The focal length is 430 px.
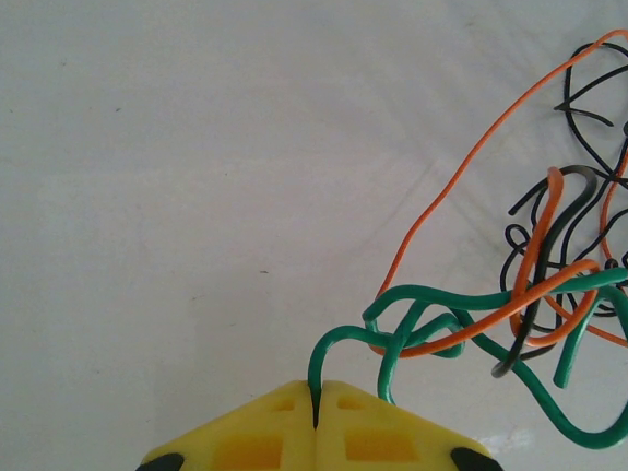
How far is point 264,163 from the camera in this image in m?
0.163

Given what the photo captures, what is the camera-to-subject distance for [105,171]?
0.498 feet

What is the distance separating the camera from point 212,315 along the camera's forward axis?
152 mm

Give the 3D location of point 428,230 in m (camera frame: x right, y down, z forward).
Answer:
(0.046, -0.002, 0.171)

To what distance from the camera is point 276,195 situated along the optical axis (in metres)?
0.162

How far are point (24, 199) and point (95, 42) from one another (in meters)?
0.063

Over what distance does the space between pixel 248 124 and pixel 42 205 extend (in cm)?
7.8

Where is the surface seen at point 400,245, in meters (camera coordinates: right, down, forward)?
(0.034, 0.004, 0.168)

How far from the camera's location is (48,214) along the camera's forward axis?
0.479ft

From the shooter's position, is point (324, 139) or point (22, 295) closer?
point (22, 295)

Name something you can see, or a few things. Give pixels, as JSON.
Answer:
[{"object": "green cable", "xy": [568, 353]}]

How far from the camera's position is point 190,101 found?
0.528ft

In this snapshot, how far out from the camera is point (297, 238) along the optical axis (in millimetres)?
161

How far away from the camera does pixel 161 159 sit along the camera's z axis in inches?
6.14

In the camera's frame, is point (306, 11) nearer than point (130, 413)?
No

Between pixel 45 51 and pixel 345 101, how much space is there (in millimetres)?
112

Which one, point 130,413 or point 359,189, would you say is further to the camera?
point 359,189

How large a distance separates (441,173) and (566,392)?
0.103m
